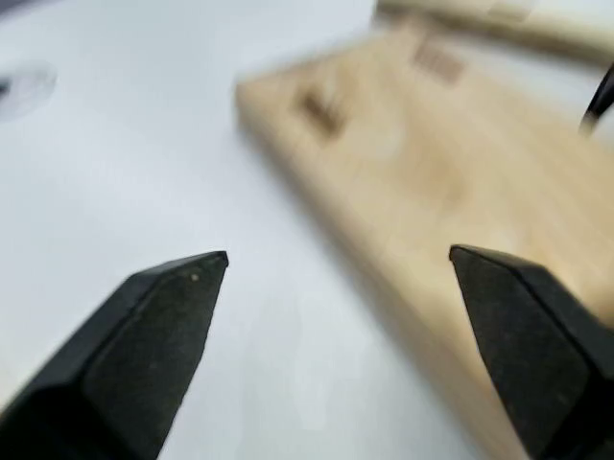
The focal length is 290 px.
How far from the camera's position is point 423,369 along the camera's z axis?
127 millimetres

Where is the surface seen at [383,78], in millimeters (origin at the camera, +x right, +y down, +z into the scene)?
(43, -112, 195)

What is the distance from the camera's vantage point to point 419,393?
0.123 meters

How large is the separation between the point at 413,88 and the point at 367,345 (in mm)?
165

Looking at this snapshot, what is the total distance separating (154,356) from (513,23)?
349 mm

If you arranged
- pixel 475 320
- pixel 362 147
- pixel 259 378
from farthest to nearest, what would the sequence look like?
1. pixel 362 147
2. pixel 259 378
3. pixel 475 320

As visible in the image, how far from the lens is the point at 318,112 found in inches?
6.91

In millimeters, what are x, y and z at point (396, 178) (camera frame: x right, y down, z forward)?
(42, -35, 154)

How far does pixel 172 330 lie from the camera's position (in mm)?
68

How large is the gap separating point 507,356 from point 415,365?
2.59 inches

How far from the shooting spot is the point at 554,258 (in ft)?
0.438

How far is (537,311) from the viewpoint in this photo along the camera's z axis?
59mm

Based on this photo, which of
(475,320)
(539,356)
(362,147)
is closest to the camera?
(539,356)

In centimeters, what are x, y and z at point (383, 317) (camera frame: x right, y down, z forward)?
(3.1, 3.4, 13.7)

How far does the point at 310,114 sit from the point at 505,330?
152 mm

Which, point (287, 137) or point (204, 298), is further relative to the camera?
point (287, 137)

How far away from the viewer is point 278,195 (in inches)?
6.68

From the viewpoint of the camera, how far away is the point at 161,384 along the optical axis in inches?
2.53

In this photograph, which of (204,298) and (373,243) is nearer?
(204,298)

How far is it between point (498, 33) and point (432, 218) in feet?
0.747

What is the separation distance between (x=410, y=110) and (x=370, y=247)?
10.2 centimetres

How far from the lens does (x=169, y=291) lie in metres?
0.067

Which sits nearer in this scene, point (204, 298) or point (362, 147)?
point (204, 298)
